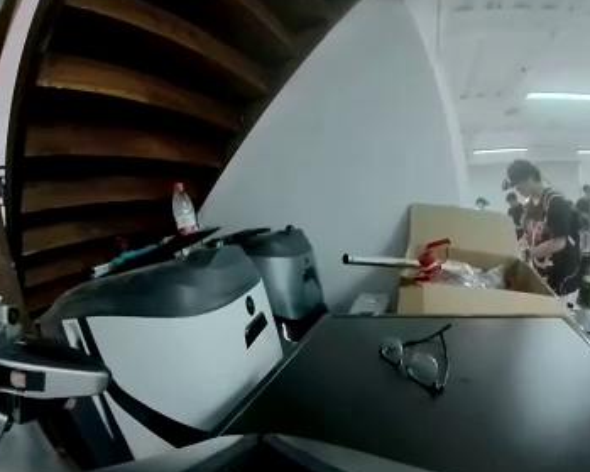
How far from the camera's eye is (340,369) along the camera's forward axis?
15.43 inches

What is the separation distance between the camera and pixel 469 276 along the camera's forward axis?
806 mm

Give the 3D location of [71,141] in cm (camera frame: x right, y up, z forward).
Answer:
(-90.6, 46.2, 86.2)

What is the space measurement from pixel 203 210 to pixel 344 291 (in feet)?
3.824

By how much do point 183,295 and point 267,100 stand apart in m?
1.463

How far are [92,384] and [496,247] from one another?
5.147 ft

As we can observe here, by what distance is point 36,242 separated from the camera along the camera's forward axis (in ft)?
3.083

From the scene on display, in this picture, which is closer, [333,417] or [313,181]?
[333,417]

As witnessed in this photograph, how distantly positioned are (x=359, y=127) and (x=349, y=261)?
971 millimetres

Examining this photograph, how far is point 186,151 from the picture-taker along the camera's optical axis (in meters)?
1.452

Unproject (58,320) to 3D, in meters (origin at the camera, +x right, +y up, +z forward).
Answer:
(-0.584, -0.173, 0.451)

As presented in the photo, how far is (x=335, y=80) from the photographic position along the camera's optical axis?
58.33 inches

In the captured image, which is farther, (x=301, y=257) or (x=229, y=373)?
(x=301, y=257)

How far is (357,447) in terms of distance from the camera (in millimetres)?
217

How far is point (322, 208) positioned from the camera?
160.9 centimetres

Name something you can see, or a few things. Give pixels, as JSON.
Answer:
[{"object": "machine", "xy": [538, 408]}]

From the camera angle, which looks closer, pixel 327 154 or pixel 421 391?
pixel 421 391

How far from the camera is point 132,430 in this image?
40.9 centimetres
